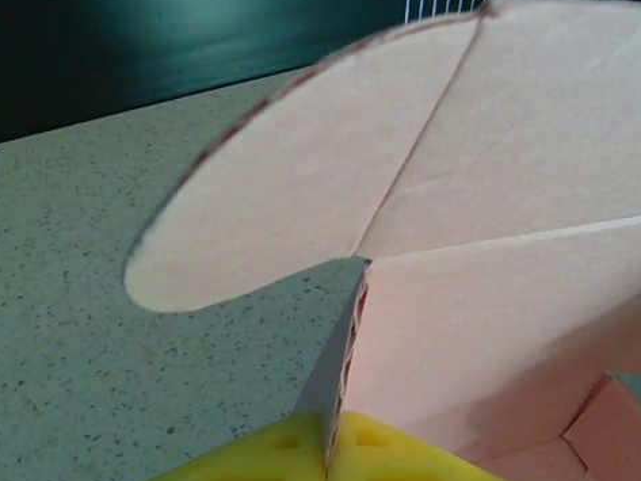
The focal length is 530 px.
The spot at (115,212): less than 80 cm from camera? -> yep
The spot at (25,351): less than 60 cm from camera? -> yep
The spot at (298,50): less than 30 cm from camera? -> nope
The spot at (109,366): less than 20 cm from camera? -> nope
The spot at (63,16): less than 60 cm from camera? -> yep
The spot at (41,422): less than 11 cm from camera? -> nope
